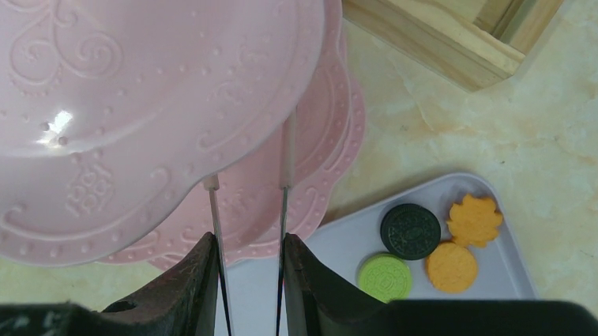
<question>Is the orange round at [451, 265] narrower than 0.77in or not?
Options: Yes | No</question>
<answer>No</answer>
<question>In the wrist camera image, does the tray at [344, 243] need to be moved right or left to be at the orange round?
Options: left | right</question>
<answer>right</answer>
